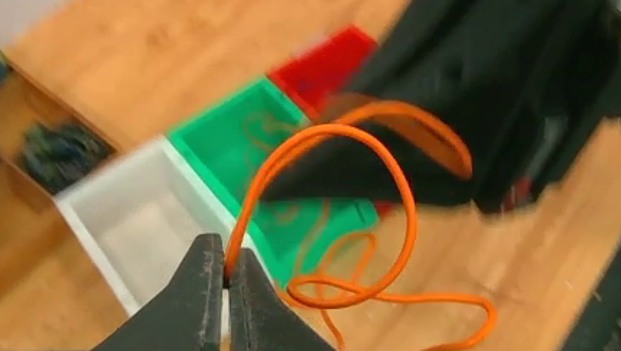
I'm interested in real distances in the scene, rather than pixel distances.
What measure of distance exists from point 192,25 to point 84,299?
376mm

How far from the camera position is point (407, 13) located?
0.713 ft

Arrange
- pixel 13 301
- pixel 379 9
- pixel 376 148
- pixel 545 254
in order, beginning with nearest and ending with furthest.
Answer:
pixel 376 148
pixel 13 301
pixel 545 254
pixel 379 9

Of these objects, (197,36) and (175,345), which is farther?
(197,36)

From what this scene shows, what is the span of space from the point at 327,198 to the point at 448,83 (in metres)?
0.062

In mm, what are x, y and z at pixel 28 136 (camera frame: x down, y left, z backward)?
(-38, 278, -583)

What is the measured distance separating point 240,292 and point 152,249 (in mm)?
522

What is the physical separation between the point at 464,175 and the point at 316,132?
0.057 meters

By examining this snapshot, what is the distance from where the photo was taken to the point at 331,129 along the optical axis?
215 millimetres

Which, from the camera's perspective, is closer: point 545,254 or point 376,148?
point 376,148

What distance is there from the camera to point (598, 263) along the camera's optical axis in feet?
2.064

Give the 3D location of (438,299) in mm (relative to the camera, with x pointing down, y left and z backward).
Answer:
(114, -114, -589)

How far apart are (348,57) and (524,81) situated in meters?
0.490

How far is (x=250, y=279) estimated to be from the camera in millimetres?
114

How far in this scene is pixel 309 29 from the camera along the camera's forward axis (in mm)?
782

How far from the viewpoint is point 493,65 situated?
0.642 feet

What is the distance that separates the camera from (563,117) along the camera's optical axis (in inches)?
8.46

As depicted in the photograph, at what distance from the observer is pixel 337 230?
59.4cm

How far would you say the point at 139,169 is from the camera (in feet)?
1.912

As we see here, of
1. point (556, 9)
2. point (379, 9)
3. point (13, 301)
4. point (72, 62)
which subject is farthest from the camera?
point (379, 9)

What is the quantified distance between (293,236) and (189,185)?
0.389 feet

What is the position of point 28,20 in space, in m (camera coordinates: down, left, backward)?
(-0.199, 0.363, -0.761)

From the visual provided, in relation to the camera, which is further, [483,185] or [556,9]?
[483,185]
